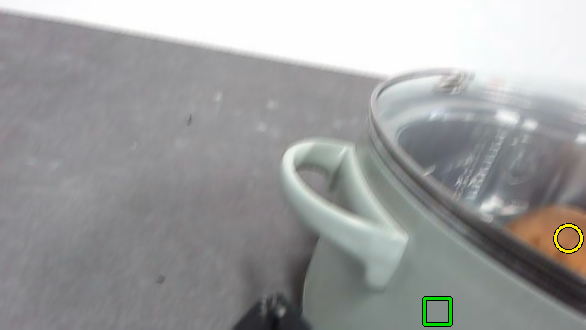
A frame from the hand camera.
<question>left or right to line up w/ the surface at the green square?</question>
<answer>Right.</answer>
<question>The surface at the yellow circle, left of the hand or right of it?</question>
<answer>Right.</answer>
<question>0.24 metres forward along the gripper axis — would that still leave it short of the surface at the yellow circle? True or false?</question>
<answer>False.</answer>
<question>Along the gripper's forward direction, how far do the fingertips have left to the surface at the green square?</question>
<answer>~0.043 metres.</answer>
